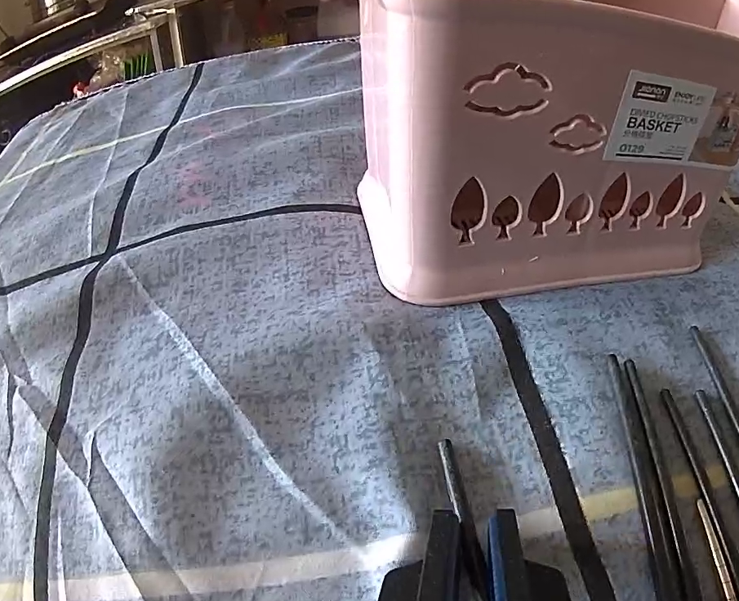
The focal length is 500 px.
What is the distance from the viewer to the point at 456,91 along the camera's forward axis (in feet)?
0.43

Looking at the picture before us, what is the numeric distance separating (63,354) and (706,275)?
0.27 m

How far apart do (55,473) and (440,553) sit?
0.13 meters

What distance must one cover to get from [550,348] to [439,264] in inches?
1.92

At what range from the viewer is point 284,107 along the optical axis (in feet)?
1.05

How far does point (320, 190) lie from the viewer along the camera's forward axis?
0.783 feet

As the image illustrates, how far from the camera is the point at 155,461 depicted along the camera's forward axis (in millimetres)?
139

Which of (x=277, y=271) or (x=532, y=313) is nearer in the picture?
(x=532, y=313)

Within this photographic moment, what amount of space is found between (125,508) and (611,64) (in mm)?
194

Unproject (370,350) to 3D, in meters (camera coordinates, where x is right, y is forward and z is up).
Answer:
(0.000, 0.163, -0.016)

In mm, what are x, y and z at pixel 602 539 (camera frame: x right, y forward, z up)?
(61, 112, -63)

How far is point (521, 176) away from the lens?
156 millimetres

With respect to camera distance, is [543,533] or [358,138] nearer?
[543,533]

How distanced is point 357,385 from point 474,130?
0.09 metres

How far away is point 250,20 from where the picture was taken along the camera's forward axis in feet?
4.10

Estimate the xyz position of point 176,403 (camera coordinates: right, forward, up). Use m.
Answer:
(-0.064, 0.154, -0.030)

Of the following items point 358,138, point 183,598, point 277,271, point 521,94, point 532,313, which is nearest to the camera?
point 183,598

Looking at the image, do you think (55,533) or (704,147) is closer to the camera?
(55,533)

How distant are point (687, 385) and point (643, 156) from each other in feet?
0.27

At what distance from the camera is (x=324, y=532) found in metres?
0.12

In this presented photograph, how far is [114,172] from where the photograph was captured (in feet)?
0.94

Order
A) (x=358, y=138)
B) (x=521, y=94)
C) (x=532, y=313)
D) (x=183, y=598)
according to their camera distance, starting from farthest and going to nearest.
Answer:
(x=358, y=138) → (x=532, y=313) → (x=521, y=94) → (x=183, y=598)

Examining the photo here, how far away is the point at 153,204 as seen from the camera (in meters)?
0.25
